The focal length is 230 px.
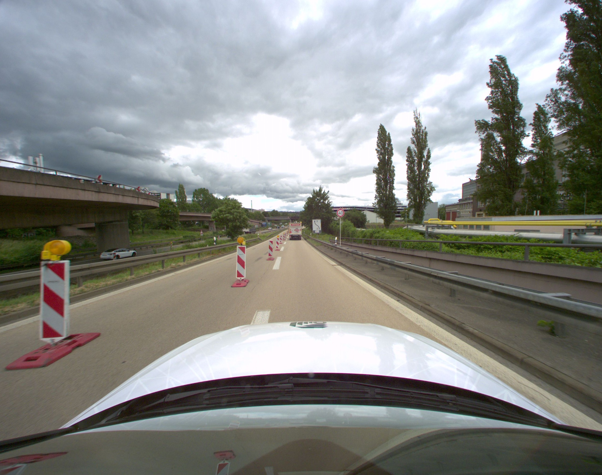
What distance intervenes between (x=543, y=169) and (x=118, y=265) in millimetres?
67794

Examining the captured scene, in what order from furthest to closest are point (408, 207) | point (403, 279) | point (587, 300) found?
point (408, 207) > point (403, 279) > point (587, 300)

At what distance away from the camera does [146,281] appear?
8.08m

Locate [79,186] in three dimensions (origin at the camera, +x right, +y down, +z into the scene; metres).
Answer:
(-13.58, -2.97, 13.55)

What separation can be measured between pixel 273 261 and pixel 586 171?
130ft

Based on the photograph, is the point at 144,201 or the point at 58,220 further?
the point at 144,201

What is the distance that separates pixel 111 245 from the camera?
114ft

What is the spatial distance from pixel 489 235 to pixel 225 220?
3932 cm

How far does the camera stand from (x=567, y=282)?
3.70m

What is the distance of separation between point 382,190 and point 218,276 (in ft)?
200

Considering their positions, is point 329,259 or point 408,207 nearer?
point 329,259

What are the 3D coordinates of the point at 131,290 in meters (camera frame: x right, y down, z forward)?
(-5.23, 1.61, 6.79)

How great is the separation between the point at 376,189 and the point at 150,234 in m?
67.6

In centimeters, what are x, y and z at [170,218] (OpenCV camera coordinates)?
(-4380, -579, 7326)

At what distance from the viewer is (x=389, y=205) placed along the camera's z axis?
6122 cm

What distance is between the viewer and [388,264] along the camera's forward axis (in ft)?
25.1

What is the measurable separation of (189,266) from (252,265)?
128 inches

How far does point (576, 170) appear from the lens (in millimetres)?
26778

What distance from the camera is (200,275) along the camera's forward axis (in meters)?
9.10

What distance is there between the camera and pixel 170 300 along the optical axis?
5640 mm

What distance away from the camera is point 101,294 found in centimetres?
634

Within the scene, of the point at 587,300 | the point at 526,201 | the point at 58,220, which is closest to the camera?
the point at 587,300

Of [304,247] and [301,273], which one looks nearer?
[301,273]
